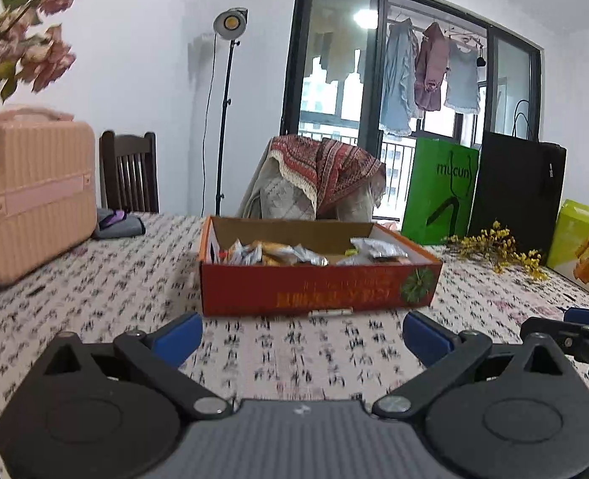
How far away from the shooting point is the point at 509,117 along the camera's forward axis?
257.6cm

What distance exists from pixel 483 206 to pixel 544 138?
2.455m

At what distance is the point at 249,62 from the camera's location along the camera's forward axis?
1757 mm

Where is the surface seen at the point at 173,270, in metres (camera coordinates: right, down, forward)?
(-0.192, 0.049, 0.474)

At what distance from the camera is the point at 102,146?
2.632 feet

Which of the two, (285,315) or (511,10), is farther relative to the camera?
(511,10)

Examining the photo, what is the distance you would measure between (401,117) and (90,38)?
8.377 ft

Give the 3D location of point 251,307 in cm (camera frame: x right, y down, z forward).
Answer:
(-5.1, 8.0, 36.7)

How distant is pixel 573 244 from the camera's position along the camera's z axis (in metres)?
0.565

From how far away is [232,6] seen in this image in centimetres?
162.9

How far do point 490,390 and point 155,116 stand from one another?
4.876ft

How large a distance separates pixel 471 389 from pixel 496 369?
3.3cm

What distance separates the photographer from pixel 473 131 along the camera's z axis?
11.428 ft

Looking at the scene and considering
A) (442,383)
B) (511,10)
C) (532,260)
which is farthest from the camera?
(511,10)

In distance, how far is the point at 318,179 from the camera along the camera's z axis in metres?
1.293

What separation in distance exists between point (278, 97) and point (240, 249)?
68.78 inches

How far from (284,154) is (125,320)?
1.122m

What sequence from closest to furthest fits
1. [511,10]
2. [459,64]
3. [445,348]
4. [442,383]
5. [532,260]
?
[442,383], [445,348], [532,260], [511,10], [459,64]

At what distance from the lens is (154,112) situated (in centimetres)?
122.1

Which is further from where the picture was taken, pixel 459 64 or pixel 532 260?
pixel 459 64

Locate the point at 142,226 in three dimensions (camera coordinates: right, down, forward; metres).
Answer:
(-0.331, -0.028, 0.630)

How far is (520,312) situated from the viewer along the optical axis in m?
0.414

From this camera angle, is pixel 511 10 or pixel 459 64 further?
pixel 459 64
